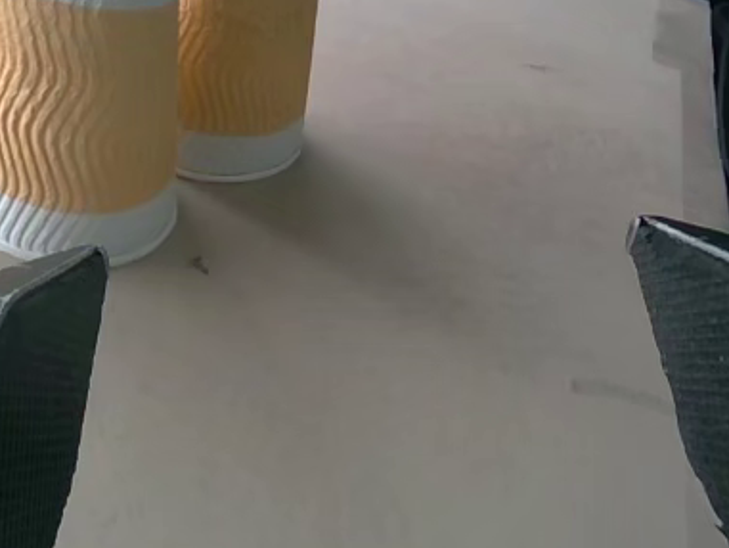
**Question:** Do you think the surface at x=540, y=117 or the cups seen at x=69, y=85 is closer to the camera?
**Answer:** cups seen at x=69, y=85

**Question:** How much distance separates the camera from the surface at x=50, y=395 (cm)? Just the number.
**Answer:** 7.9

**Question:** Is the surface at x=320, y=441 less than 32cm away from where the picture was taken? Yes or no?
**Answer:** Yes.

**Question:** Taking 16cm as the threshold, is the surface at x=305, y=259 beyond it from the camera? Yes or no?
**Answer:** Yes.

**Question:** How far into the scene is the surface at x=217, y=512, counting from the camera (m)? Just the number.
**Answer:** 0.176

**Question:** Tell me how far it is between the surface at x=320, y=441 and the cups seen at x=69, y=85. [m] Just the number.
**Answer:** 0.116

